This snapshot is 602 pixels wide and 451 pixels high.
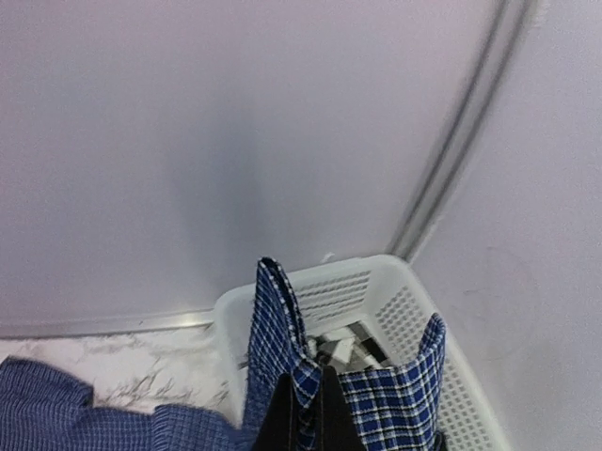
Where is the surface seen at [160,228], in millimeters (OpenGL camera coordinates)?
(-140, -6, -322)

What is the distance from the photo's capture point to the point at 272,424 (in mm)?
66

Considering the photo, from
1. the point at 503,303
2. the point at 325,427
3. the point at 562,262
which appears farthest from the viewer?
the point at 503,303

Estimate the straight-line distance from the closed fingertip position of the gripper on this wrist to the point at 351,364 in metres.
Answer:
0.335

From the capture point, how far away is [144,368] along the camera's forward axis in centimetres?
38.1

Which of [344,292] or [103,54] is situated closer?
[103,54]

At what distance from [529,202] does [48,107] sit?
0.432 m

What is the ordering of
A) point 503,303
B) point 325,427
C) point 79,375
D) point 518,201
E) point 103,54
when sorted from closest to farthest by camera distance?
point 325,427, point 103,54, point 518,201, point 503,303, point 79,375

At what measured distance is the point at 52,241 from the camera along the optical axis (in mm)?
288

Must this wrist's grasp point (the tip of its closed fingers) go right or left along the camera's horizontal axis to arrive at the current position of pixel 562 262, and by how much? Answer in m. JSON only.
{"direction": "right", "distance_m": 0.243}

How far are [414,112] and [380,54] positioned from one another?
0.079 metres

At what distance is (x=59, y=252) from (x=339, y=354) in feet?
1.203

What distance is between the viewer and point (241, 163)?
11.43 inches

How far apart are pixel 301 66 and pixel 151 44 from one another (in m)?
0.115

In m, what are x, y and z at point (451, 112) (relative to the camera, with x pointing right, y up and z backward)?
(0.169, 0.119, -0.305)

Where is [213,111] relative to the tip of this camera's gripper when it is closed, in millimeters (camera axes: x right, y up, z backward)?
(-65, 142, -151)

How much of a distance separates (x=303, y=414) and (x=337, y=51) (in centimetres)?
24.6

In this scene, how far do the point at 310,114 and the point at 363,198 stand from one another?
13.9 centimetres

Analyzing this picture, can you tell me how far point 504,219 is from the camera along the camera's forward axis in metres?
0.290

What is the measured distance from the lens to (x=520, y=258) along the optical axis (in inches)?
10.70

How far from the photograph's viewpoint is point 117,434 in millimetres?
301

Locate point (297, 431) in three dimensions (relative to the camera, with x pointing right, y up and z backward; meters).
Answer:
(0.001, -0.048, -0.064)

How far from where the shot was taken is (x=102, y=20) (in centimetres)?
16.4

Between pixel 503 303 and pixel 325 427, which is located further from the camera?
pixel 503 303

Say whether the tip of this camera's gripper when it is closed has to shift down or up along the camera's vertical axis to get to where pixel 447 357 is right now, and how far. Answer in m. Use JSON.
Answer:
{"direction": "down", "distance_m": 0.114}

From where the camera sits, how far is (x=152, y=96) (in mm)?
219
